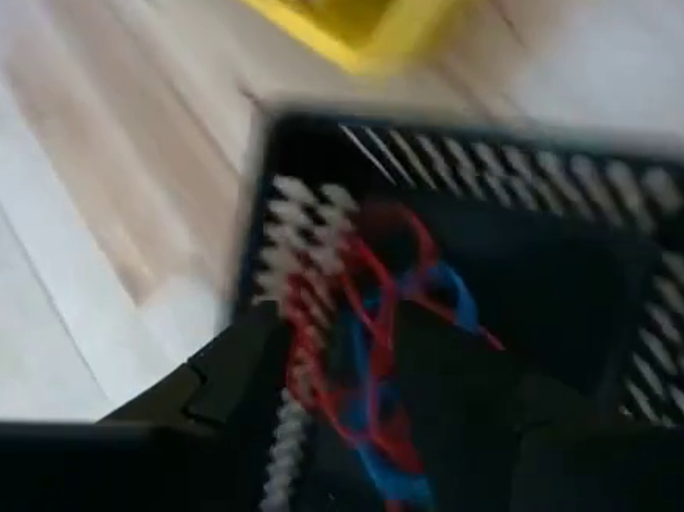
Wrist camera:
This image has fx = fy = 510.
Which direction along each gripper axis, and how far, to get the fingertips on the yellow tray @ (376, 27)? Measure in metres. Answer in JSON. Positive means right and down and forward.
Answer: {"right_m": 0.010, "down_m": -0.060, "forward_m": 0.035}
